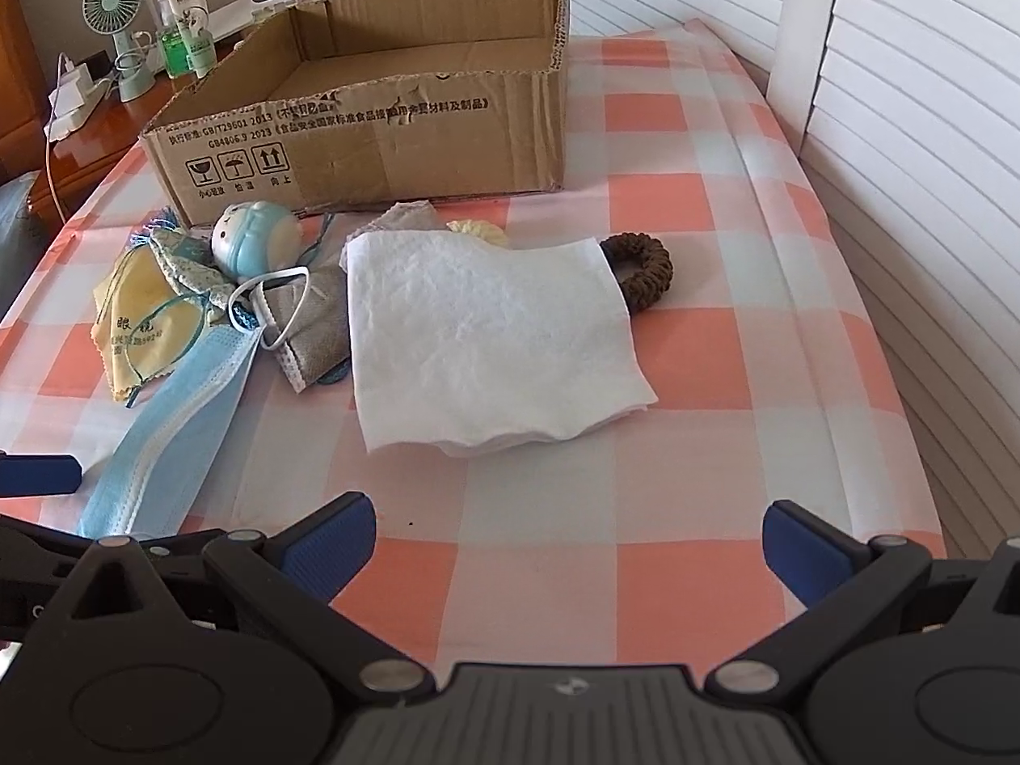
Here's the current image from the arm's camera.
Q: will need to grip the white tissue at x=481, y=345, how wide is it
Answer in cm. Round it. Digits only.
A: 11
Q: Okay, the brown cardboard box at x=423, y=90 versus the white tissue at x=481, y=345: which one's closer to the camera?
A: white tissue
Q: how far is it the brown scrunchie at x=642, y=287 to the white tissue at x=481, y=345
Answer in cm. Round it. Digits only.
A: 8
